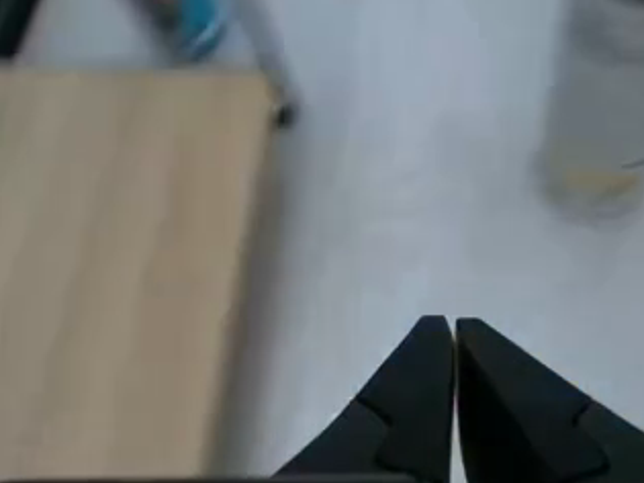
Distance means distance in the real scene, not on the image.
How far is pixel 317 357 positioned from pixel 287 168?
111 mm

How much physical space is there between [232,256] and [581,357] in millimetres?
171

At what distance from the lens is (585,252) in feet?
1.064

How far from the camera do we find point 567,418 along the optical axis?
0.224 feet

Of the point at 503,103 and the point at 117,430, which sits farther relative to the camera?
the point at 503,103

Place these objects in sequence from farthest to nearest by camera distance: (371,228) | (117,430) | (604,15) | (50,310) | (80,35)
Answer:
(80,35) → (371,228) → (50,310) → (117,430) → (604,15)

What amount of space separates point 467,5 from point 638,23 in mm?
214

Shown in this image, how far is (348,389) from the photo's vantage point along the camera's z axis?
1.059 feet

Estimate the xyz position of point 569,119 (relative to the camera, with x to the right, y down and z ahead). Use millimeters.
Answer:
(105, -52, 271)

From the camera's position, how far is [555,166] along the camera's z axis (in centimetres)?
31.0

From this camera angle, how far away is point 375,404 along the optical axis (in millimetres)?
74

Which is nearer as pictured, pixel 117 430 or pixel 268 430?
pixel 117 430

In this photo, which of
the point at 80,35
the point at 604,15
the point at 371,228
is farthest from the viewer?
the point at 80,35

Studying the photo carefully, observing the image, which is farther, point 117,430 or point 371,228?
point 371,228

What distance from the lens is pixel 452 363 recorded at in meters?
0.086

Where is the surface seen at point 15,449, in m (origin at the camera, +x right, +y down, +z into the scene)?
(-0.130, 0.088, 0.296)

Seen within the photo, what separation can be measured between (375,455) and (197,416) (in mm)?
237

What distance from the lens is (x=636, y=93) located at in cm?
22.8

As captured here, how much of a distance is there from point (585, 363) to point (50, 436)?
242mm

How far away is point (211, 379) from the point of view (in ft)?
0.954

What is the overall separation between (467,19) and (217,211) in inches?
7.81

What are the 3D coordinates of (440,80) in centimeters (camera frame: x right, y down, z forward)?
(7.0, -9.4, 38.3)

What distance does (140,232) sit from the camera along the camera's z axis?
326 millimetres
